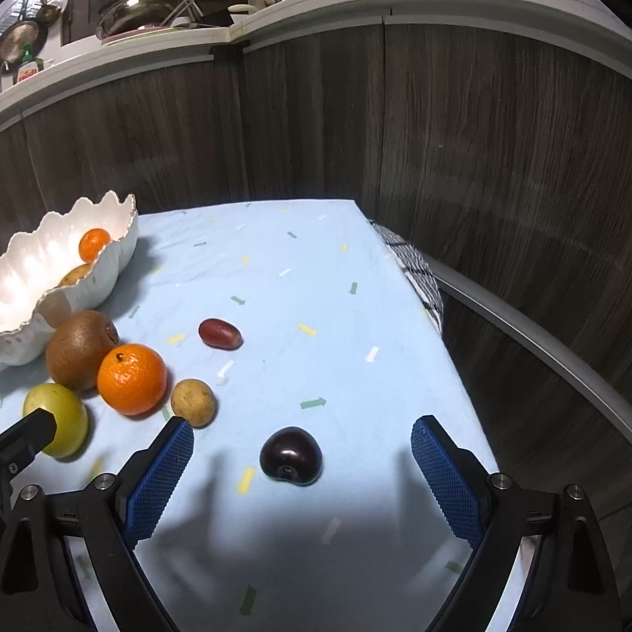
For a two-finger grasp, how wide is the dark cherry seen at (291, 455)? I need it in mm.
Best guess: 29 mm.
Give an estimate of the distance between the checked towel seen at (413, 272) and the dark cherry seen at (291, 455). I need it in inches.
I'd say 8.2 in.
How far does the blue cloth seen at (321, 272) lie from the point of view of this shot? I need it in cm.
26.2 cm from the camera.
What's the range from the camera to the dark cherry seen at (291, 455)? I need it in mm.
127 mm, roughly.
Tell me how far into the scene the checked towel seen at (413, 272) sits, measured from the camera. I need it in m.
Roughly 0.263 m from the viewpoint.
